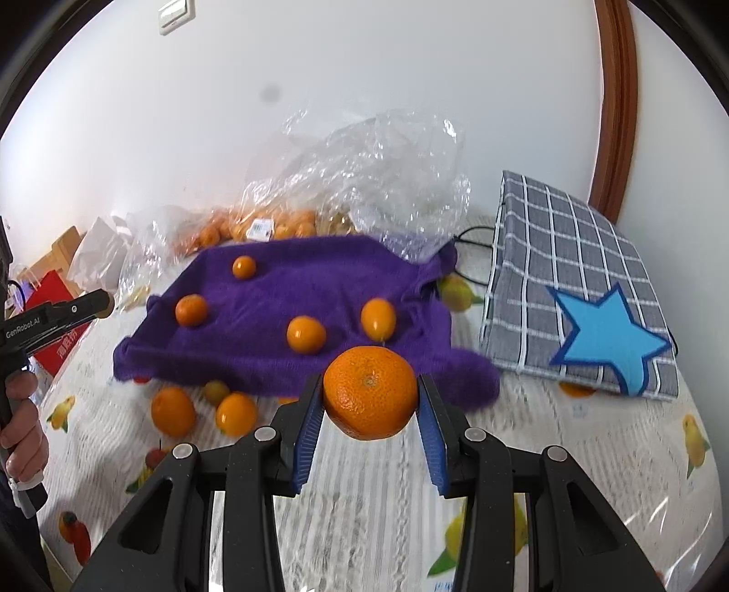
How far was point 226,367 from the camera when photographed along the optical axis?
8.08 inches

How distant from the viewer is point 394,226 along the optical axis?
34.2cm

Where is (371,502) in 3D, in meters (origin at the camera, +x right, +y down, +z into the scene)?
(0.001, 0.126, 0.153)

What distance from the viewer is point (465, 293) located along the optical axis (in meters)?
0.308

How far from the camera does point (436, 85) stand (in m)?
0.340

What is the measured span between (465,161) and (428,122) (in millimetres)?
222

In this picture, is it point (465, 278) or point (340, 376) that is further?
point (465, 278)

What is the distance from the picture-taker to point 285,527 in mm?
138

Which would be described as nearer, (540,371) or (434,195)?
(540,371)

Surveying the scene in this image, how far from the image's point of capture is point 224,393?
8.15 inches

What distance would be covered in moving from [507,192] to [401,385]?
13.91 inches

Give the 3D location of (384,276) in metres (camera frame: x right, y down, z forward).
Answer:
(0.018, -0.040, 0.333)

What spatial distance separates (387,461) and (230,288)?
0.295m

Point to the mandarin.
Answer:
(370, 391)

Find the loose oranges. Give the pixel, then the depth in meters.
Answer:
(306,334), 0.235 meters

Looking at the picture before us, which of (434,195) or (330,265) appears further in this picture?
(330,265)

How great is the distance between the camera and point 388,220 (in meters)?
0.348

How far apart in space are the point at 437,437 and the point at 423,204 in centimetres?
30.8

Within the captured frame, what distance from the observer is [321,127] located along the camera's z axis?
40.6 centimetres
